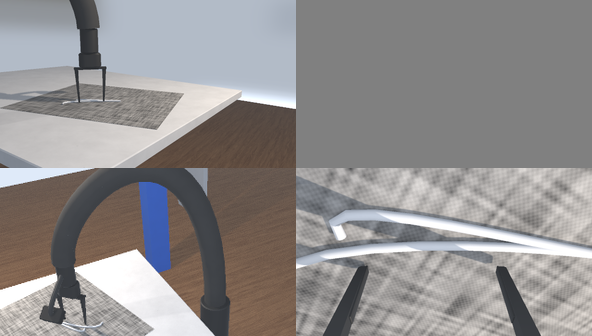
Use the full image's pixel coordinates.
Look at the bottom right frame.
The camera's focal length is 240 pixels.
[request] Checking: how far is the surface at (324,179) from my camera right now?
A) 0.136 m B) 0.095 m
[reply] B
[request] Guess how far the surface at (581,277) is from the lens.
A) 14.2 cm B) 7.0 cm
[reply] A
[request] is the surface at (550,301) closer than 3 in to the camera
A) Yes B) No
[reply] B
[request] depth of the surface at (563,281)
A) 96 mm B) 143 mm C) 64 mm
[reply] B
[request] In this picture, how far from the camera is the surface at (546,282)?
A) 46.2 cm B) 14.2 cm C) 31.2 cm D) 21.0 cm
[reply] B
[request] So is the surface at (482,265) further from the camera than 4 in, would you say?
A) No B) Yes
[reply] B
